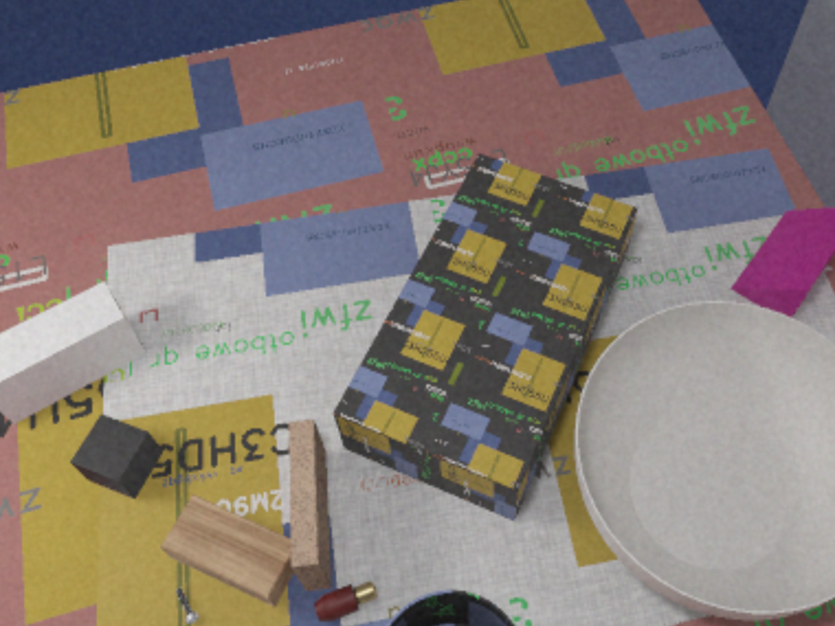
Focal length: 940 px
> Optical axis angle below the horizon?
61 deg
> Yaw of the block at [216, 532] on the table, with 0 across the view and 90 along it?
26 deg
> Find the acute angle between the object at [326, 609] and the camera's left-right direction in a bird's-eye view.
20 deg
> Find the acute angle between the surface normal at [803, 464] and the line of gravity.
39 deg
